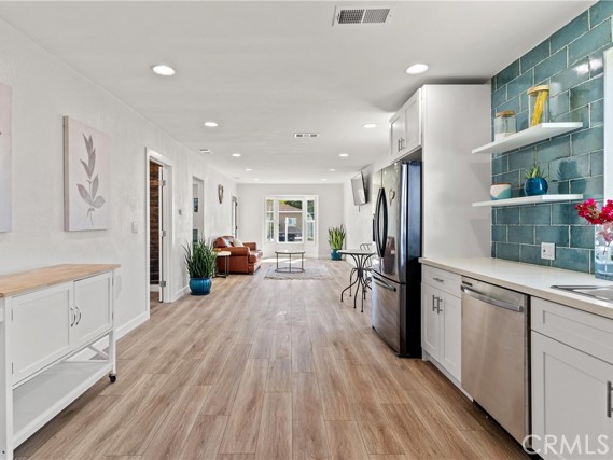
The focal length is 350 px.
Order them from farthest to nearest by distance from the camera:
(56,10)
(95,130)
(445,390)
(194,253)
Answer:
1. (194,253)
2. (95,130)
3. (445,390)
4. (56,10)

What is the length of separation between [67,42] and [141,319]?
2881 mm

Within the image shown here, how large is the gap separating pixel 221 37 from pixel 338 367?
8.50ft

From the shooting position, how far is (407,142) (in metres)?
3.37

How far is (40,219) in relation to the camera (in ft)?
7.68

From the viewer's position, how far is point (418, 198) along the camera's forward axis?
9.99 ft

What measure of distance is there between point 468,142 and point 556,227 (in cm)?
103

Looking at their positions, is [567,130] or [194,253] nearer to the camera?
[567,130]

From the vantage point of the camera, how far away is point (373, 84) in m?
3.13

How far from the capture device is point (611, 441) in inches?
51.0

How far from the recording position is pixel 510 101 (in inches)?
111

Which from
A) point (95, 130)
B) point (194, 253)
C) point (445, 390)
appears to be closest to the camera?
point (445, 390)

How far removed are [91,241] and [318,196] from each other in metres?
8.82

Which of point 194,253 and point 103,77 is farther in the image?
point 194,253

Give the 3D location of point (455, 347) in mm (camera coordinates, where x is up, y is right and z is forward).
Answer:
(-815, 1027, 2455)

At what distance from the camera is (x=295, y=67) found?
2.74m

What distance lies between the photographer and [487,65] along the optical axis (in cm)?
281

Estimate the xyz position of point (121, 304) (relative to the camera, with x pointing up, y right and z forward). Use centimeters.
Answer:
(-77, -192, 351)

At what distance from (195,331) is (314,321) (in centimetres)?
136

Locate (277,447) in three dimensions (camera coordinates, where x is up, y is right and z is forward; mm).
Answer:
(-1141, -155, 1815)

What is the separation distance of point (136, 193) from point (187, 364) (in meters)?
2.07

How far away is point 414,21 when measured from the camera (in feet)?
7.12

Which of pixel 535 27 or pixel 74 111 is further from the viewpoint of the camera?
pixel 74 111
